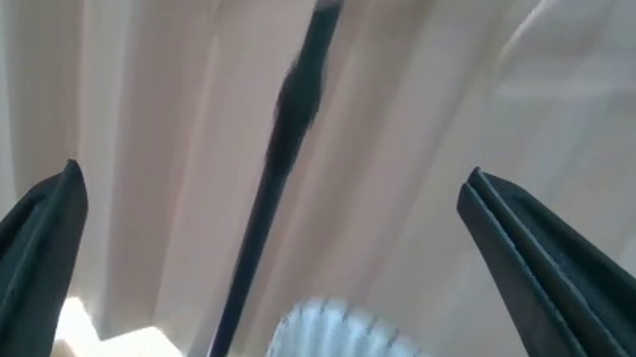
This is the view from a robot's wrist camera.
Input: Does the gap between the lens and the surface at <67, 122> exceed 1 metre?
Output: No
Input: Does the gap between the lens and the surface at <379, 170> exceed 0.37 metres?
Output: Yes
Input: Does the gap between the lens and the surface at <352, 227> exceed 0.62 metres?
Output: Yes
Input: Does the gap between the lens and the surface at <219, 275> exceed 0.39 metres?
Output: Yes
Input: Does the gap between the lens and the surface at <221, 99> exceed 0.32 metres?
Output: Yes
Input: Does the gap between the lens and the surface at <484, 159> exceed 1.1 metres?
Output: No
